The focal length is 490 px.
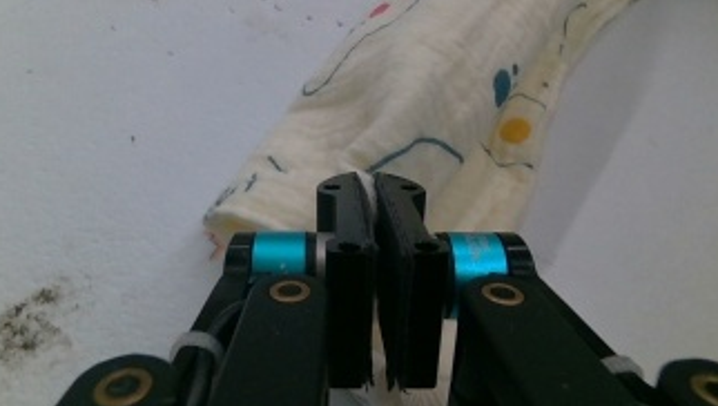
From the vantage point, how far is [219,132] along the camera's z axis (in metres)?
0.172

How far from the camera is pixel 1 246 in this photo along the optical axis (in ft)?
0.451

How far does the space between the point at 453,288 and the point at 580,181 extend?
119 millimetres

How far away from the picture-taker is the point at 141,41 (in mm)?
196

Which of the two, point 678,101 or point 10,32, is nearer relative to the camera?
point 10,32

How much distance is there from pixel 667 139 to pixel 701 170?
1.6 centimetres

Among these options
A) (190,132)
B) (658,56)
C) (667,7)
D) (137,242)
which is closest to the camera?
(137,242)

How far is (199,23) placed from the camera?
0.678ft

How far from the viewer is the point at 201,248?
0.146 m

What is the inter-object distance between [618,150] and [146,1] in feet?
0.689

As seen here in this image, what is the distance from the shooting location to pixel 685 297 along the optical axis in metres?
0.159

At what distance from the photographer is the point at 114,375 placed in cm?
5.6

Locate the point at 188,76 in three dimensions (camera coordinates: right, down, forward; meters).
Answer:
(-0.068, -0.050, 0.187)

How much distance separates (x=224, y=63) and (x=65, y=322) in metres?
0.115

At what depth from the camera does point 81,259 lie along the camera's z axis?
0.454ft

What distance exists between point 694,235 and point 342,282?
14.8 centimetres

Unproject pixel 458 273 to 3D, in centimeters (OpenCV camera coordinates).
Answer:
(1.6, 1.1, 8.1)

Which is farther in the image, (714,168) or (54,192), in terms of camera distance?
(714,168)

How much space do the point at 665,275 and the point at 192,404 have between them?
15.8 centimetres

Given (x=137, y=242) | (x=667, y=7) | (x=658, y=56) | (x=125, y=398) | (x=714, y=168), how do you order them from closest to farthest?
1. (x=125, y=398)
2. (x=137, y=242)
3. (x=714, y=168)
4. (x=658, y=56)
5. (x=667, y=7)

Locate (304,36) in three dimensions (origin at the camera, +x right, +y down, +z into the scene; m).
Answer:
(-0.024, -0.073, 0.209)

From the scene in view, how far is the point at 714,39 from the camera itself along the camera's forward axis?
0.241 meters

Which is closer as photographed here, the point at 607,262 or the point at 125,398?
the point at 125,398
